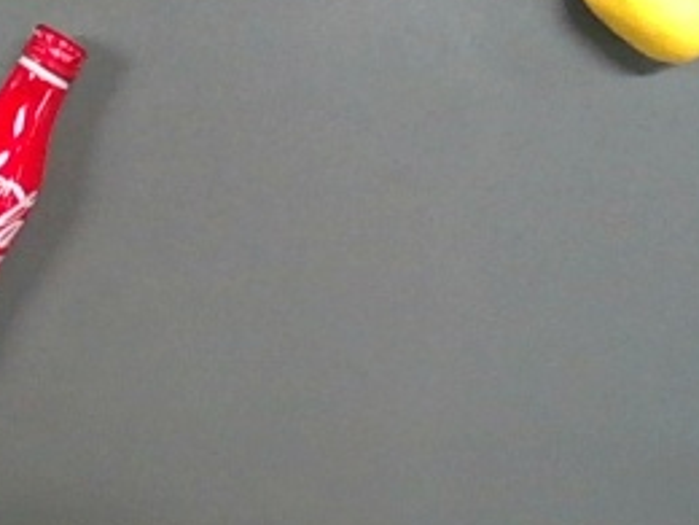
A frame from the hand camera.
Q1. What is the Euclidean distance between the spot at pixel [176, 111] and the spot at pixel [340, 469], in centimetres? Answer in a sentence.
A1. The spot at pixel [340, 469] lies at a distance from the spot at pixel [176, 111] of about 21.3cm.

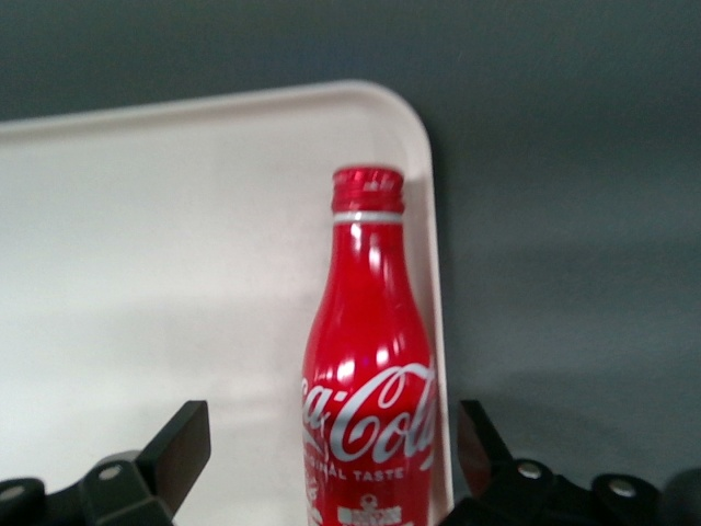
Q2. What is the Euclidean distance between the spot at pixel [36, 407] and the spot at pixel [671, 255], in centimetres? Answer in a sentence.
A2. The spot at pixel [671, 255] lies at a distance from the spot at pixel [36, 407] of about 31.1cm.

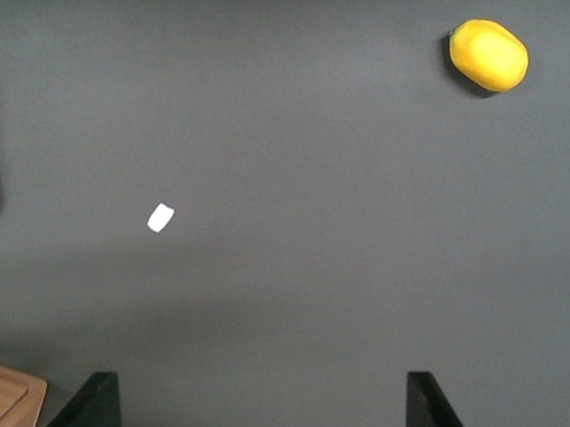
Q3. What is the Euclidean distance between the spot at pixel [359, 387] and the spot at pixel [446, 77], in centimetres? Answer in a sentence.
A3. The spot at pixel [446, 77] lies at a distance from the spot at pixel [359, 387] of about 35.8cm.

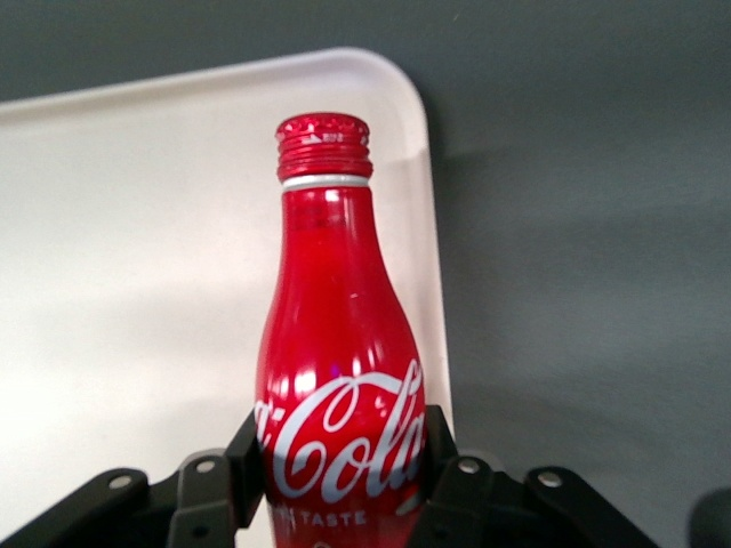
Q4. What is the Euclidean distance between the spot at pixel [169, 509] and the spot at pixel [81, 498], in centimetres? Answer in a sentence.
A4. The spot at pixel [81, 498] lies at a distance from the spot at pixel [169, 509] of about 2.8cm.

